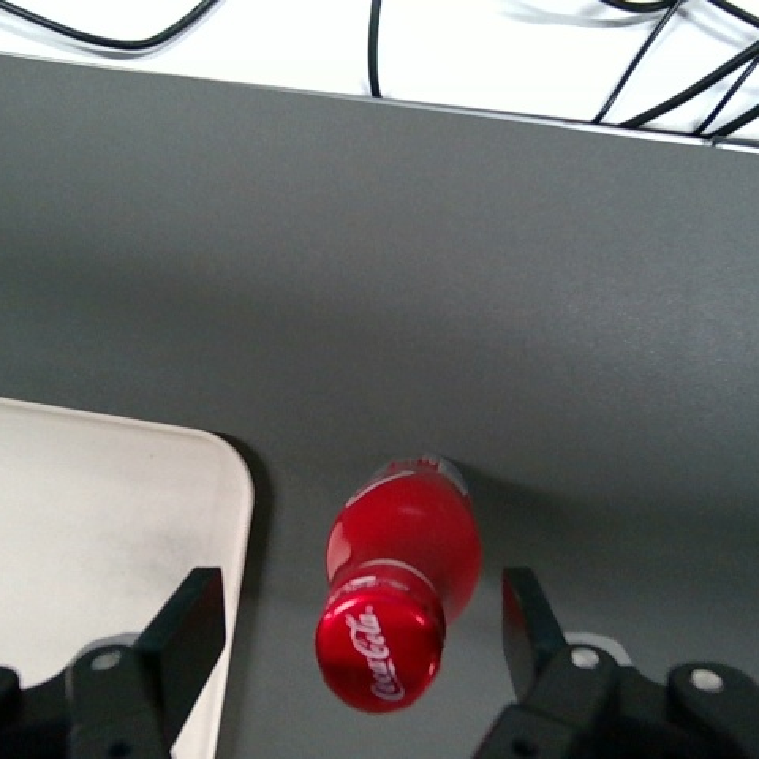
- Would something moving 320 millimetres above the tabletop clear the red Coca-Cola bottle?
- yes
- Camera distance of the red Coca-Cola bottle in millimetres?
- Somewhere near 157 millimetres.
